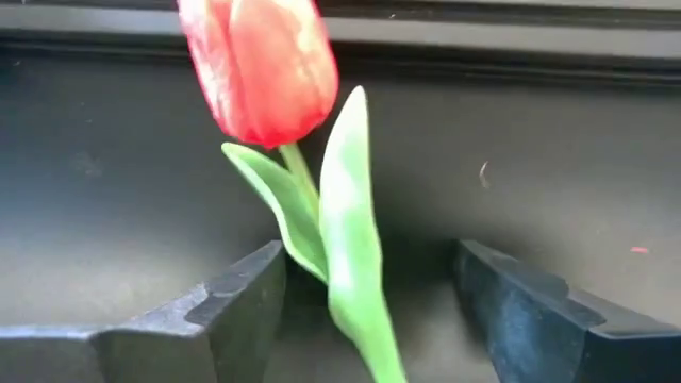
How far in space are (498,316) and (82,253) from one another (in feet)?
0.41

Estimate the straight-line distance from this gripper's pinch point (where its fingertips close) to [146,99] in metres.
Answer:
0.09

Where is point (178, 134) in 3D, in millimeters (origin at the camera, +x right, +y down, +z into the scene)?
(-53, -19, 110)

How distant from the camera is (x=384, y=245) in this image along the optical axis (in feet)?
0.34

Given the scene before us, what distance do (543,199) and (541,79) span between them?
0.118ft

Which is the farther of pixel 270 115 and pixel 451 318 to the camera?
pixel 451 318

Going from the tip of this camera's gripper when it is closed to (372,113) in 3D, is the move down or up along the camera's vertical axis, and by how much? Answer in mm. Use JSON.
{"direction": "up", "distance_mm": 44}

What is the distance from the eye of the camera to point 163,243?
110 millimetres

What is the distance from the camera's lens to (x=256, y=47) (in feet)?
0.21

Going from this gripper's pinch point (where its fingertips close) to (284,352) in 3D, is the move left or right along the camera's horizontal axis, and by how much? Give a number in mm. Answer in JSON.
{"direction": "left", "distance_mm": 28}

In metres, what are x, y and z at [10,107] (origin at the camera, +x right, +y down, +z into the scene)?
(-0.109, -0.028, 0.112)

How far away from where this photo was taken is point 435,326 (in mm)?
104

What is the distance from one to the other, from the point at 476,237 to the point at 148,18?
115mm

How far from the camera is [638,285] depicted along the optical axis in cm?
10.0

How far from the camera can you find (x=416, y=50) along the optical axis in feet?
0.32

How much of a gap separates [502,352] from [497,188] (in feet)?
0.15

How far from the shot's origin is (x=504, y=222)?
0.338 feet

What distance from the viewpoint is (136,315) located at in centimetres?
10.8

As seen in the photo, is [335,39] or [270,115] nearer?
[270,115]

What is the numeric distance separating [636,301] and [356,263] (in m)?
0.09

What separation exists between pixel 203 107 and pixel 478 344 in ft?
0.37

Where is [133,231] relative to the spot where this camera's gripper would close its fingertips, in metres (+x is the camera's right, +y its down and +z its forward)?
(-0.078, -0.007, 0.001)

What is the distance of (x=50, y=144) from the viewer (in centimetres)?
11.2

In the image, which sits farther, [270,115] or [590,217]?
[590,217]

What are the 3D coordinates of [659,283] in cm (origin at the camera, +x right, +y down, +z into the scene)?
(9.3, 2.6, 10.0)
